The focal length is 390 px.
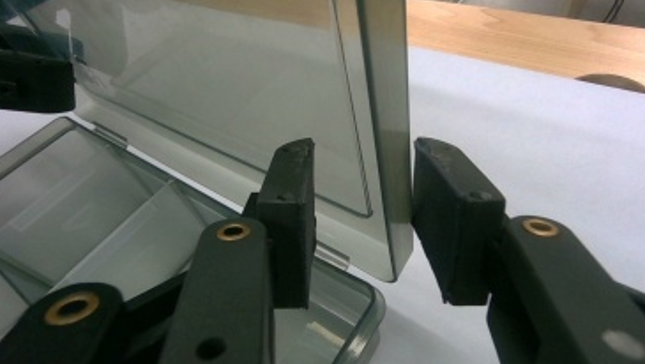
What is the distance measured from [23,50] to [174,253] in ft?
0.425

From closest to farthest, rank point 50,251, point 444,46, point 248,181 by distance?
point 248,181, point 50,251, point 444,46

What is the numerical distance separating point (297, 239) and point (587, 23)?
311 mm

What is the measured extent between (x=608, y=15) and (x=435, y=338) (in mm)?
1478

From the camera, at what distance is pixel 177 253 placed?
0.575 feet

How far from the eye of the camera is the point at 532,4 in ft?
4.717

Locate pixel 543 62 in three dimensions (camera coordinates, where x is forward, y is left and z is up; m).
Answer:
(0.259, -0.153, 0.083)

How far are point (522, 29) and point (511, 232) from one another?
27.7cm

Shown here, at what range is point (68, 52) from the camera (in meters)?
0.188

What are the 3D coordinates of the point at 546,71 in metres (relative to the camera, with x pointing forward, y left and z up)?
(0.253, -0.152, 0.075)

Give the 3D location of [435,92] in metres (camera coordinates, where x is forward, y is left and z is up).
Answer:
(0.226, -0.067, 0.053)

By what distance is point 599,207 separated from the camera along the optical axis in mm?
160

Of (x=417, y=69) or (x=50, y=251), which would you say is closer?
(x=50, y=251)

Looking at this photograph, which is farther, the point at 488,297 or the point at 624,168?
the point at 624,168

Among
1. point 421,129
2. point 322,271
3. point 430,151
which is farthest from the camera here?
point 421,129

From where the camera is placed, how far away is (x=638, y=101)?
193 mm

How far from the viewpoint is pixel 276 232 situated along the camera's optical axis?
7.6cm

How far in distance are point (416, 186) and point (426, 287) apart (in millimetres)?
71

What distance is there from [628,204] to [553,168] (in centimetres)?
3.2

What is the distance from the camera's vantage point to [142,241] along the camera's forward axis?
0.515 ft

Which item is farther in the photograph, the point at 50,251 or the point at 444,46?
the point at 444,46

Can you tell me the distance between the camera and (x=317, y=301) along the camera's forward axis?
0.158m

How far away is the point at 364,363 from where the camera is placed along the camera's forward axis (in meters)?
0.140
